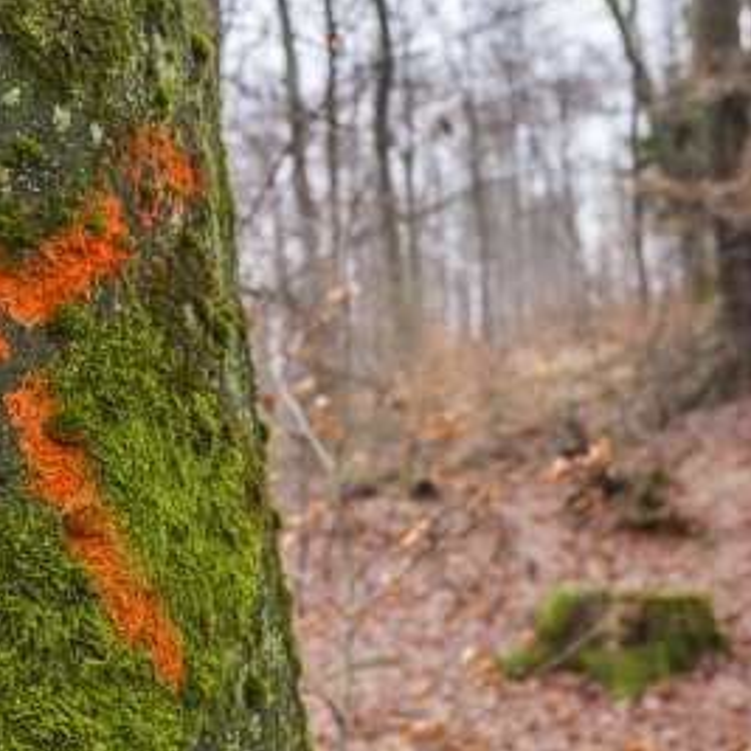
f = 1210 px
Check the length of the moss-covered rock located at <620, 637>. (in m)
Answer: approx. 0.55 m
